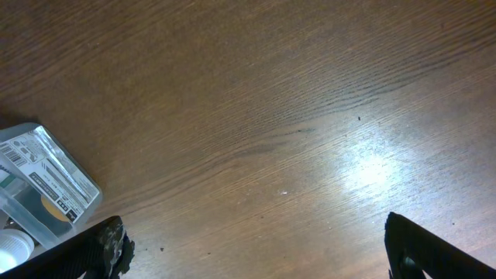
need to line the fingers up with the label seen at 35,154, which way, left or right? Left.
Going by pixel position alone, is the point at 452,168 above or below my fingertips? Above.
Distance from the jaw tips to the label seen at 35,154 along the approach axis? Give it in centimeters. Roughly 13.0cm.
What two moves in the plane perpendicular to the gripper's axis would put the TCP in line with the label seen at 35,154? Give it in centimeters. Left 19.5cm, down 3.8cm.
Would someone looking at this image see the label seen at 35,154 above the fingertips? Yes.
